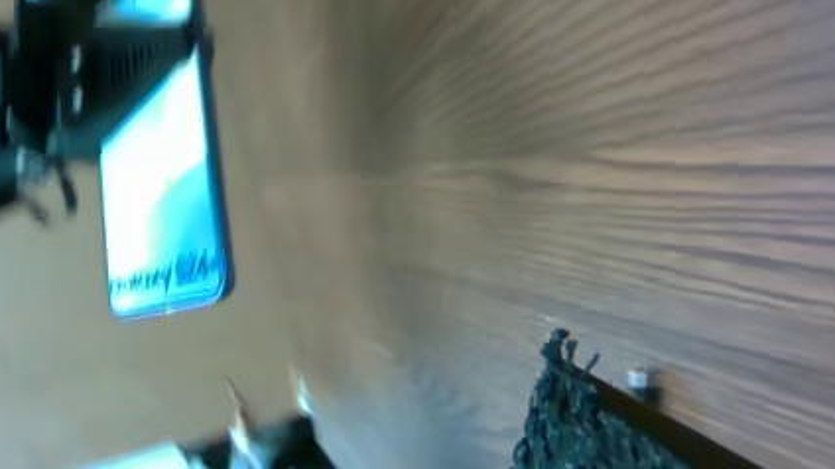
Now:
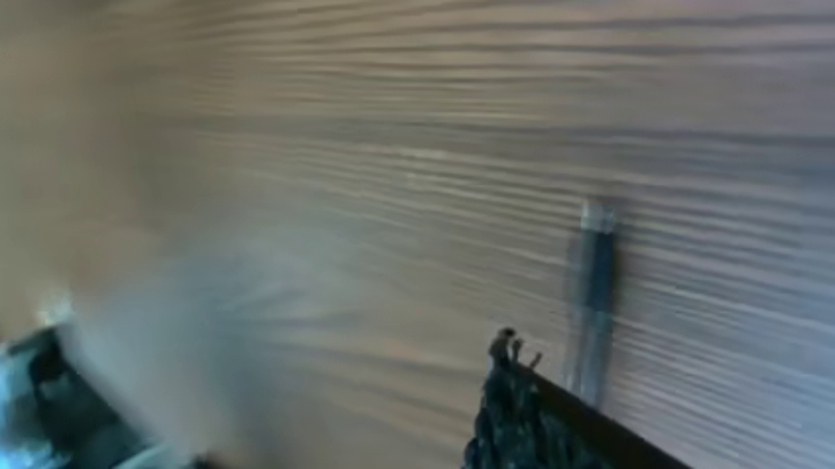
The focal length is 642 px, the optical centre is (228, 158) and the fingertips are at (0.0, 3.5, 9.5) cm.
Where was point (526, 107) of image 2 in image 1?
[599, 300]
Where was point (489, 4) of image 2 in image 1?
[570, 235]
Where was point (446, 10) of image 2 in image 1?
[548, 232]
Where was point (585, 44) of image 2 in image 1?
[622, 270]
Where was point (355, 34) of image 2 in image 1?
[500, 234]
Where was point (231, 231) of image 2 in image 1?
[438, 353]
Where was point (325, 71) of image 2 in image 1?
[486, 253]
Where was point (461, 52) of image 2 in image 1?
[561, 259]
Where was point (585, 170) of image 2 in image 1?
[634, 346]
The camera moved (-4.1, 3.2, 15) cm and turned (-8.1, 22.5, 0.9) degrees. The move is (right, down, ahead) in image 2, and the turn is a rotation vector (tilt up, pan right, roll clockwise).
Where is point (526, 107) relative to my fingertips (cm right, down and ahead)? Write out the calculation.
In image 1: (599, 300)
Lens distortion: small
With the camera's turn undone = (599, 300) rotated by (8.1, -22.5, -0.9) degrees = (310, 191)
Parallax in x = 310 - 526 = -216 px
Pixels from centre = 310 - 228 = 82 px
Depth = (focal length · move right - pixels from centre · move ahead) / parallax = (642 · (-4.1) - 82 · 15) / (-216) = (-2632.2 - 1230) / (-216) = -3862.2 / (-216) = 17.9 cm
Right of the camera = (x - centre x) · depth / focal length = (526 - 228) · 17.9 / 642 = 8.3 cm
Down from the camera = (y - centre y) · depth / focal length = (107 - 158) · 17.9 / 642 = -1.4 cm
From the fingertips = (right, down, depth) - fingertips = (8.3, -1.4, 17.9) - (0.0, 3.5, 9.5) = (8.3, -4.9, 8.4) cm
If I closed now, would that point be between the fingertips? no
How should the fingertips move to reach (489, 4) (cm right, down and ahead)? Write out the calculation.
In image 1: (570, 235)
Lens distortion: small
With the camera's turn undone = (570, 235) rotated by (8.1, -22.5, -0.9) degrees = (289, 136)
Parallax in x = 289 - 489 = -200 px
Pixels from centre = 289 - 228 = 61 px
Depth = (focal length · move right - pixels from centre · move ahead) / parallax = (642 · (-4.1) - 61 · 15) / (-200) = (-2632.2 - 915) / (-200) = -3547.2 / (-200) = 17.7 cm
Right of the camera = (x - centre x) · depth / focal length = (489 - 228) · 17.7 / 642 = 7.2 cm
Down from the camera = (y - centre y) · depth / focal length = (4 - 158) · 17.7 / 642 = -4.2 cm
From the fingertips = (right, down, depth) - fingertips = (7.2, -4.2, 17.7) - (0.0, 3.5, 9.5) = (7.2, -7.7, 8.2) cm
If I closed now, would that point be between the fingertips? no
